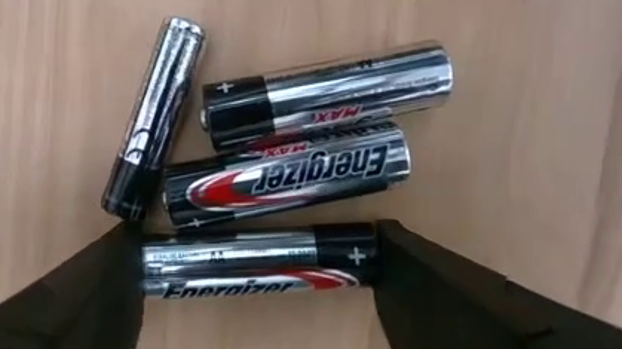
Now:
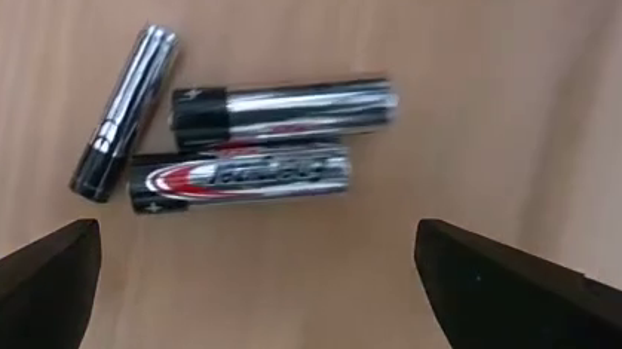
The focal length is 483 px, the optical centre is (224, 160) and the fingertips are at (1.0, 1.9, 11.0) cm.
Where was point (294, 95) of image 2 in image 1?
[339, 76]
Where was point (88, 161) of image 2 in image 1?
[120, 176]
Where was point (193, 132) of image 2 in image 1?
[231, 131]
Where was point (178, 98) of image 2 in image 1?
[212, 94]
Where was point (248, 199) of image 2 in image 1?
[301, 202]
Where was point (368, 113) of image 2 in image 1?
[423, 87]
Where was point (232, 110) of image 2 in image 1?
[273, 100]
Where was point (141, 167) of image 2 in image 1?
[178, 177]
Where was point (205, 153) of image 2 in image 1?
[247, 155]
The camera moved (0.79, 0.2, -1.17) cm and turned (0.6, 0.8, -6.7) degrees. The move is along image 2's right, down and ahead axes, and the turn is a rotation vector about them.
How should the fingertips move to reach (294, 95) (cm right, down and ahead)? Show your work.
Same point in image 1: (339, 76)
Lens distortion: small
With the camera's turn undone = (339, 76) rotated by (-0.6, -0.8, 6.7) degrees = (340, 95)
Shift in x = 340 - 294 = 46 px
Pixels from centre = 340 - 224 = 116 px
Depth = (focal length * move right - pixels from centre * move ahead) / shift = (483 * 0.79 - 116 * (-1.17)) / 46 = (381.57 - (-135.72)) / 46 = 517.29 / 46 = 11.2 cm
Right of the camera = (x - centre x) * depth / focal length = (294 - 224) * 11.2 / 483 = 1.6 cm
Down from the camera = (y - centre y) * depth / focal length = (95 - 160) * 11.2 / 483 = -1.5 cm
From the fingertips = (right, down, depth) - fingertips = (1.6, -1.5, 11.2) - (1.0, 1.9, 11.0) = (0.6, -3.4, 0.2) cm
Would the fingertips close on that exact spot? no
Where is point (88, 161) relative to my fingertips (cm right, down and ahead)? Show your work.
Same point in image 1: (120, 176)
Lens distortion: small
With the camera's turn undone = (120, 176) rotated by (-0.6, -0.8, 6.7) degrees = (111, 168)
Shift in x = 111 - 88 = 23 px
Pixels from centre = 111 - 224 = -113 px
Depth = (focal length * move right - pixels from centre * move ahead) / shift = (483 * 0.79 - (-113) * (-1.17)) / 23 = (381.57 - 132.21) / 23 = 249.36 / 23 = 10.8 cm
Right of the camera = (x - centre x) * depth / focal length = (88 - 224) * 10.8 / 483 = -3.0 cm
Down from the camera = (y - centre y) * depth / focal length = (161 - 160) * 10.8 / 483 = 0.0 cm
From the fingertips = (right, down, depth) - fingertips = (-3.0, 0.0, 10.8) - (1.0, 1.9, 11.0) = (-4.0, -1.9, -0.2) cm
Would the fingertips close on that exact spot? no
